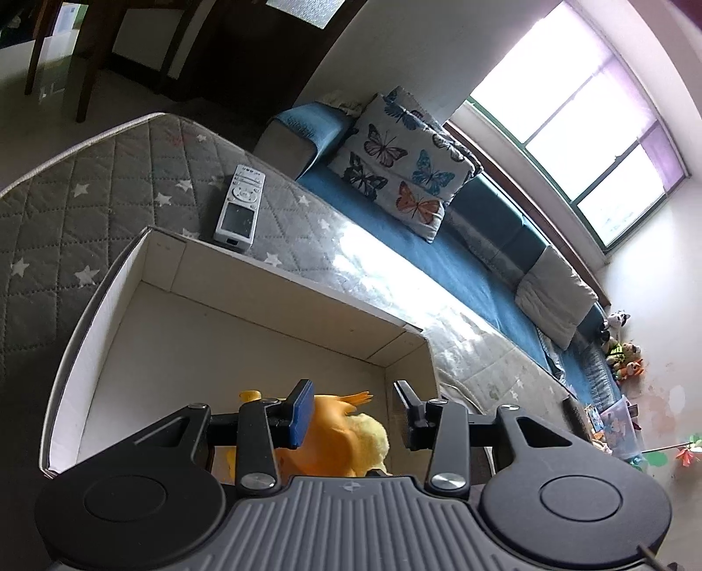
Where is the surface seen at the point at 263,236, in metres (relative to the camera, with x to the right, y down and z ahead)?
(-0.109, -0.087, 0.380)

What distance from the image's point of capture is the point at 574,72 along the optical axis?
1589 mm

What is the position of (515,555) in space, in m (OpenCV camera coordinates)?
(0.028, 0.043, 0.039)

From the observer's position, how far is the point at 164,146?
36.6 cm

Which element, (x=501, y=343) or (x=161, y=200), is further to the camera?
(x=501, y=343)

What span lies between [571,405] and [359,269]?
0.609 m

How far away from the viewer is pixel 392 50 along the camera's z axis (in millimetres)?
1333

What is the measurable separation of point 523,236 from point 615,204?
1499 millimetres

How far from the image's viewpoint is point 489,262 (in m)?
1.836

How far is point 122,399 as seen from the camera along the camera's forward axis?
185 mm

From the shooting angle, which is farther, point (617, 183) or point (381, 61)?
point (617, 183)

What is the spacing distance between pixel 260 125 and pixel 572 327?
242.5cm

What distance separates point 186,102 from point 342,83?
1030 mm

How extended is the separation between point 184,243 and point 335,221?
309 millimetres

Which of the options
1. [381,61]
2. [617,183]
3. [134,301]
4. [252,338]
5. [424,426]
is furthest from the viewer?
[617,183]

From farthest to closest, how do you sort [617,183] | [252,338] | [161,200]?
1. [617,183]
2. [161,200]
3. [252,338]

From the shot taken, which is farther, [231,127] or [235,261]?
[231,127]

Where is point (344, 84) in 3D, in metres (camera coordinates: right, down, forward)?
(-0.051, -1.237, 1.498)

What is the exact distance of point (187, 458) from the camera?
0.064 metres

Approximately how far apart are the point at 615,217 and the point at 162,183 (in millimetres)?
3339

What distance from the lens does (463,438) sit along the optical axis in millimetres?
79

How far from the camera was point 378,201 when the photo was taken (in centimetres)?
141.3

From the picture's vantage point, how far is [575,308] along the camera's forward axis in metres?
1.797
